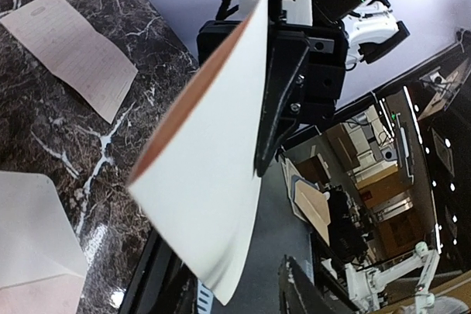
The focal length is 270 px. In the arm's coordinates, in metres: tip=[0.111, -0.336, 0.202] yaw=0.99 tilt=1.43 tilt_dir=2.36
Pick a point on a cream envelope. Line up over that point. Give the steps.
Cream envelope: at (194, 184)
Going straight down, the gripper lands at: (56, 295)
Gap right in the picture: about -0.053 m (measured in the arm's xy plane; from this camera angle, the point appears right of the landing spot)
Gap up in the picture: about -0.005 m (measured in the arm's xy plane; from this camera angle, the point appears above the landing spot)
Picture right, in the arm's axes = (cos(yaw), sin(yaw)) = (cos(0.99), sin(0.99)) = (0.549, 0.836)
Picture up, in the arm's axes = (-sin(yaw), cos(yaw)) = (-0.836, 0.549)
Move = gap right * picture right + gap up * picture up = -0.053 * (0.549, 0.836) + (-0.005) * (-0.836, 0.549) = (-0.025, -0.047) m
Target = tip + move = (0.111, -0.336) + (-0.025, -0.047) = (0.086, -0.383) m
Length of the move = sqrt((-0.025)^2 + (-0.047)^2) = 0.053 m
Lined up to begin with (within 0.02 m)? 0.053 >= 0.02, so no
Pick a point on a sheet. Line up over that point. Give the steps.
Sheet: at (79, 56)
Going straight down, the gripper lands at: (56, 295)
Gap right in the picture: about -0.114 m (measured in the arm's xy plane; from this camera angle, the point appears right of the landing spot)
Gap up in the picture: about 0.274 m
Picture right, in the arm's axes = (cos(yaw), sin(yaw)) = (cos(0.99), sin(0.99)) = (0.549, 0.836)
Picture up, in the arm's axes = (-sin(yaw), cos(yaw)) = (-0.836, 0.549)
Move = gap right * picture right + gap up * picture up = -0.114 * (0.549, 0.836) + 0.274 * (-0.836, 0.549) = (-0.292, 0.055) m
Target = tip + move = (0.111, -0.336) + (-0.292, 0.055) = (-0.181, -0.281) m
Length of the move = sqrt((-0.292)^2 + 0.055^2) = 0.297 m
Lined up to begin with (within 0.02 m)? 0.297 >= 0.02, so no
